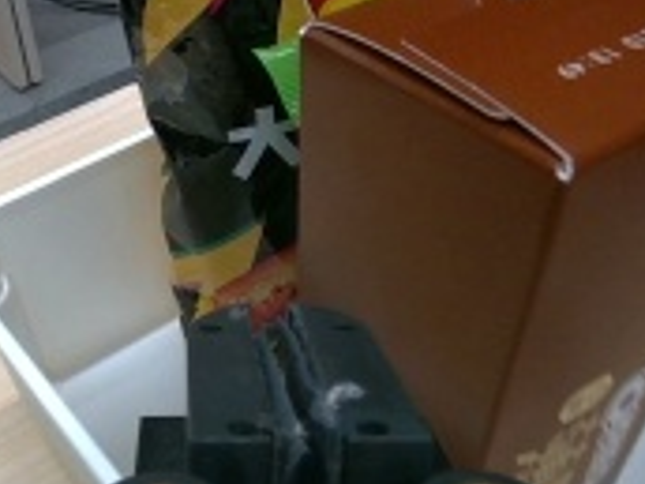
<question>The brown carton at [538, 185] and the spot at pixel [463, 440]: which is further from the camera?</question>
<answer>The spot at pixel [463, 440].</answer>
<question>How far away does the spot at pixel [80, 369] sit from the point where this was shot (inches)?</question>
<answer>12.0 in.</answer>
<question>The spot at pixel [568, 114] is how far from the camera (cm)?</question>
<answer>10.5 cm.</answer>
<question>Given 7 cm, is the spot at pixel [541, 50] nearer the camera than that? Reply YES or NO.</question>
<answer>NO.</answer>
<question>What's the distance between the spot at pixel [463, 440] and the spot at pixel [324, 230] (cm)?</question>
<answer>4.2 cm.</answer>
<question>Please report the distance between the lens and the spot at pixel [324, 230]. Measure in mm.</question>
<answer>143 mm.</answer>
